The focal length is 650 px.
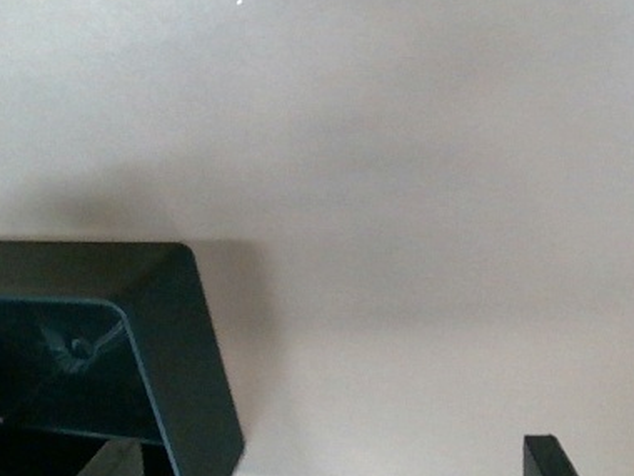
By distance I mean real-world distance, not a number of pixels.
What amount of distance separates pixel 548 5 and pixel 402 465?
1.307ft

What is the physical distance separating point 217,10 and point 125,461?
0.359 metres

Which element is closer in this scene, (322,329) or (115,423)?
(322,329)

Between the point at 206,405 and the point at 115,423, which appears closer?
the point at 206,405

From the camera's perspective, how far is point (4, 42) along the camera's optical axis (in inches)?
20.33

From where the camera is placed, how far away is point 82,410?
2.095 feet

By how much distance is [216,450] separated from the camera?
56.1cm

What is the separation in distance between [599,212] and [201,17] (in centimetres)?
29.9

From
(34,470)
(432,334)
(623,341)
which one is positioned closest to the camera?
(623,341)

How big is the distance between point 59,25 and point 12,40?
1.92 inches

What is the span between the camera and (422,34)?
1.297 ft

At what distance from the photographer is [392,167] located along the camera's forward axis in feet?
1.458

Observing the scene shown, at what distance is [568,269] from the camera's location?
0.431 meters

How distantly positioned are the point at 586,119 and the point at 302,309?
265mm

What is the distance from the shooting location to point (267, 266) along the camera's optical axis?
0.523 m

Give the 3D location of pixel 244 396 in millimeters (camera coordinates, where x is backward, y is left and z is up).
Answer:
(-600, 64, -143)

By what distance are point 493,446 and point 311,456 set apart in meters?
0.172

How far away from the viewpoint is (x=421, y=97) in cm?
41.4

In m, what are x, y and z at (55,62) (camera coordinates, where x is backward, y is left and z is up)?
(-0.507, 0.199, 0.135)

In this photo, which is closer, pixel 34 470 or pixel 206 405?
pixel 206 405

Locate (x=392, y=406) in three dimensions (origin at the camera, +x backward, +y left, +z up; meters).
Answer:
(-0.543, -0.064, -0.141)

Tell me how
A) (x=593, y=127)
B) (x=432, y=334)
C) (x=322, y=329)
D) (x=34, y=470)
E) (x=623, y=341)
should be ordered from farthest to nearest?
(x=34, y=470) → (x=322, y=329) → (x=432, y=334) → (x=623, y=341) → (x=593, y=127)

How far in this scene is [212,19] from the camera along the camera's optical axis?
44.4 centimetres
